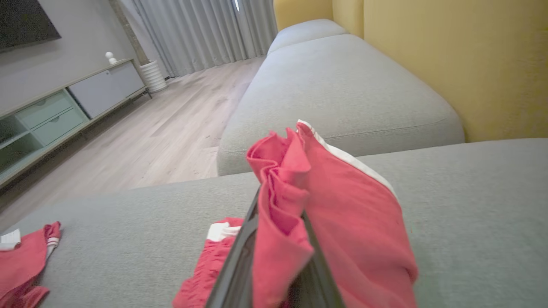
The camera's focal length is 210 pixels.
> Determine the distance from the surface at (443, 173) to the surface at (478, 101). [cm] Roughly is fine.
28
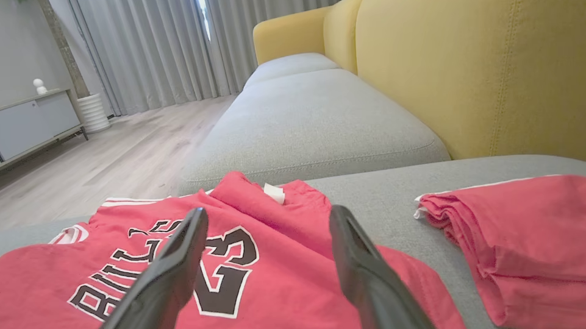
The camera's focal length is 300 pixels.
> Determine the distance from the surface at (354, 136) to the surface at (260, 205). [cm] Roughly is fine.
38
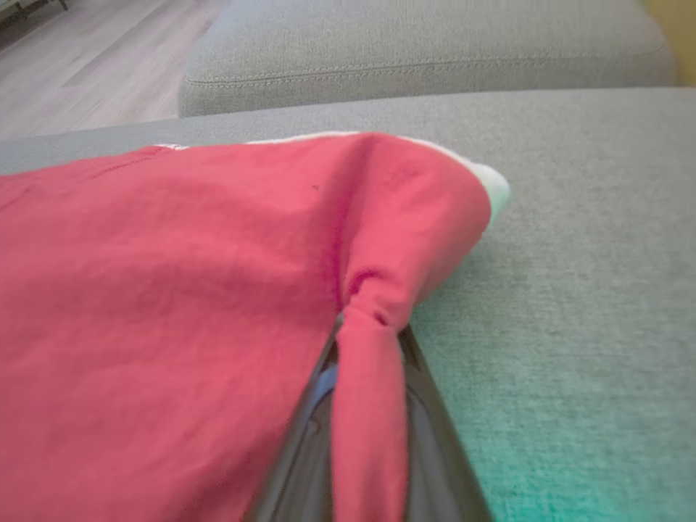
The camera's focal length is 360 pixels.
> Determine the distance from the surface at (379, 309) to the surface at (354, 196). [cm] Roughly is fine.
4
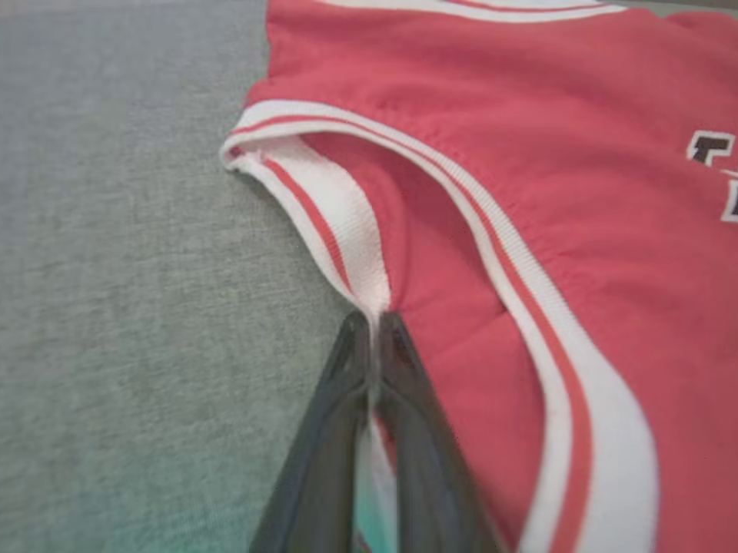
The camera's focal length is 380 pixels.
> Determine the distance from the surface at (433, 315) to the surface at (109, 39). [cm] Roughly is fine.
16
